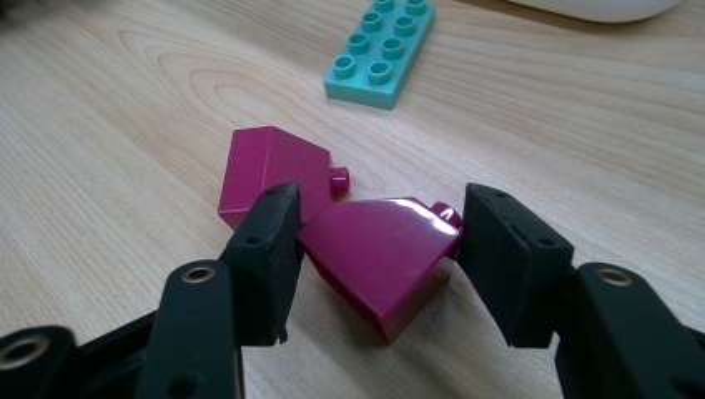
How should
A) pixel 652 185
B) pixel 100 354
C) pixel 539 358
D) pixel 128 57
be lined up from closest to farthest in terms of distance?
1. pixel 100 354
2. pixel 539 358
3. pixel 652 185
4. pixel 128 57

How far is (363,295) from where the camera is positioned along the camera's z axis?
78mm

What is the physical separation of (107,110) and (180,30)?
0.214 ft

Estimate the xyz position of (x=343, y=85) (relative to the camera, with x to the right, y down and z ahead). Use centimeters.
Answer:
(-0.3, -4.8, 15.3)

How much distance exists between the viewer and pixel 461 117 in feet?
0.480

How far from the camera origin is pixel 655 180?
12.1 centimetres

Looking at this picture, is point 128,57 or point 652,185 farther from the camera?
point 128,57

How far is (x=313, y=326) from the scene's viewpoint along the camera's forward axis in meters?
0.112

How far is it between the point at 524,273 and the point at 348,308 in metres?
0.059

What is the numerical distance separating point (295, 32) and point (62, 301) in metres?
0.160

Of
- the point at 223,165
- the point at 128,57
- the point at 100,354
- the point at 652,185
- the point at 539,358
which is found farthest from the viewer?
the point at 128,57

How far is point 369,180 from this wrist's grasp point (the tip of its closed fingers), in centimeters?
2.8

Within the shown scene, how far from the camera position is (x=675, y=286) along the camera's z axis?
103 mm

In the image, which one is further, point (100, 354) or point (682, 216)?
point (682, 216)

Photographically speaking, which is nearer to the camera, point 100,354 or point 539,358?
point 100,354

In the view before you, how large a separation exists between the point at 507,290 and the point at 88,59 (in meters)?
0.250

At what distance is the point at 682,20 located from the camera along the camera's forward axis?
15.7 cm

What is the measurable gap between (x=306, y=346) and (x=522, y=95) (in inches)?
5.00

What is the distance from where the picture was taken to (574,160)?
0.129m

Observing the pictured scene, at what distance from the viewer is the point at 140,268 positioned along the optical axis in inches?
5.19

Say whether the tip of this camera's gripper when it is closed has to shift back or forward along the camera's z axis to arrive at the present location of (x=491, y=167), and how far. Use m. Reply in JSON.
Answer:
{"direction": "forward", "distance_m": 0.020}

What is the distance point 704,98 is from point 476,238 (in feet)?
0.397

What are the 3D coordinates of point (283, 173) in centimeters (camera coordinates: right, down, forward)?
(-2.0, -0.8, 10.8)

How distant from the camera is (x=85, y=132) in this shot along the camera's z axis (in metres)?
0.176

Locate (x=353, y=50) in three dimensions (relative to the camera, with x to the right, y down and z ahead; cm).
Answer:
(0.1, -6.5, 15.9)

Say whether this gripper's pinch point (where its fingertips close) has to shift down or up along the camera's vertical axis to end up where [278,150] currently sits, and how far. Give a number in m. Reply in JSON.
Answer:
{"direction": "up", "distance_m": 0.022}

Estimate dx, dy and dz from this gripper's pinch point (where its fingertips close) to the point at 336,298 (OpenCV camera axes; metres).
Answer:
(-0.014, 0.025, 0.003)
